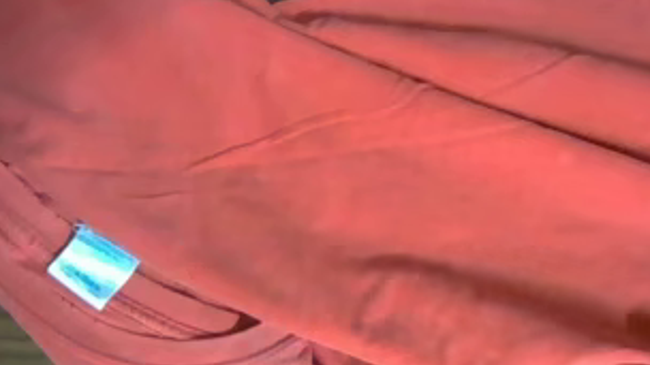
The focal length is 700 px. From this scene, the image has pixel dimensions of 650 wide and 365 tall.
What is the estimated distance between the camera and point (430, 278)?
36.2 cm

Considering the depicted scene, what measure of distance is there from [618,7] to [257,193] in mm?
233

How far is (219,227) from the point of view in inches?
14.75

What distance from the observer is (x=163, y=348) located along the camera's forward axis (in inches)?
14.26

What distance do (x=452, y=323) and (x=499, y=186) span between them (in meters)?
0.078

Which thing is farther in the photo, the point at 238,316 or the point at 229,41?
the point at 229,41

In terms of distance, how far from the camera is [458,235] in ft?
1.207

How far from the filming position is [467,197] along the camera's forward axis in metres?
0.371

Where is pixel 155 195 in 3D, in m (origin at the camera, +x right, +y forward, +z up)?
(-0.088, 0.380, -0.007)

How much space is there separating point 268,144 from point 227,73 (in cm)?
4.5

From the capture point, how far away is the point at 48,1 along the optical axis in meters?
0.403

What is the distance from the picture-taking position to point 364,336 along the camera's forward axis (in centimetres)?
35.6

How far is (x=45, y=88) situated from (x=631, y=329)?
33.3cm

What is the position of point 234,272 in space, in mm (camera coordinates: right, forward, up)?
(-46, 368, -47)

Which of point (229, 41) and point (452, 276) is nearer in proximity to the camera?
point (452, 276)

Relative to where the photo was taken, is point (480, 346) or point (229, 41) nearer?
point (480, 346)

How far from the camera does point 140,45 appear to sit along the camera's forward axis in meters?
0.395

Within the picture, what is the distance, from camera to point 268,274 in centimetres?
36.7

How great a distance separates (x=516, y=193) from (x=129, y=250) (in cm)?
20.6

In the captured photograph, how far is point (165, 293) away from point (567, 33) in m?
0.264

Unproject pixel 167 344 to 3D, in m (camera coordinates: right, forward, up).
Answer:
(-0.079, 0.363, -0.083)
